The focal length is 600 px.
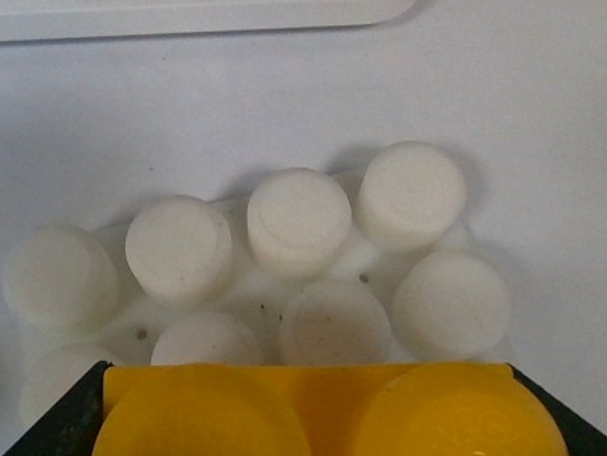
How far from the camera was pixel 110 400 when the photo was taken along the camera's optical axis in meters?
0.081

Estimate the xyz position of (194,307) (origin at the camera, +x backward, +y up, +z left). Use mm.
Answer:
(-153, -20, 28)

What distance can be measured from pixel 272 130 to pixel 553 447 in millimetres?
136

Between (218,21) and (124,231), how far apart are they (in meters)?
0.073

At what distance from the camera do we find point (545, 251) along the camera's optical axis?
18.3 cm

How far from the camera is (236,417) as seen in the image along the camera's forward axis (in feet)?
0.221

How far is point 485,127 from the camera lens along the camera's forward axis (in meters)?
0.198

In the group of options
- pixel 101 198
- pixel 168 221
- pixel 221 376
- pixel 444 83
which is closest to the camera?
pixel 221 376

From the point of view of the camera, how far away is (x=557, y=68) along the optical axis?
211 millimetres

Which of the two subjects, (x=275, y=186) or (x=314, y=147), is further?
(x=314, y=147)

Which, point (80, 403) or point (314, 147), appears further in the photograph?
point (314, 147)

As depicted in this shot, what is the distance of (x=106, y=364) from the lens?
0.310 ft

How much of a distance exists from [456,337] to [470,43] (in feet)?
0.366

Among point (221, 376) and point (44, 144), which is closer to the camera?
point (221, 376)

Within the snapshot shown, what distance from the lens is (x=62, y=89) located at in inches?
7.48

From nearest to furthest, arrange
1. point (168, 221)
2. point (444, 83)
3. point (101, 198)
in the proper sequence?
point (168, 221) → point (101, 198) → point (444, 83)

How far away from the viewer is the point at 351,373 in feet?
0.272

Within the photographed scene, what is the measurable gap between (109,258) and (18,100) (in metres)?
0.075

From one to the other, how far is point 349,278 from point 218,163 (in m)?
0.055

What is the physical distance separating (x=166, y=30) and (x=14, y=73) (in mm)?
52

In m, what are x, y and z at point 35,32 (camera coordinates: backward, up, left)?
(-0.185, 0.061, 0.084)

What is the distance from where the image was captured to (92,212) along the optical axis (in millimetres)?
174

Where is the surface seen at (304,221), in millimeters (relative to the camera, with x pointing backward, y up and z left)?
(-149, 1, 0)
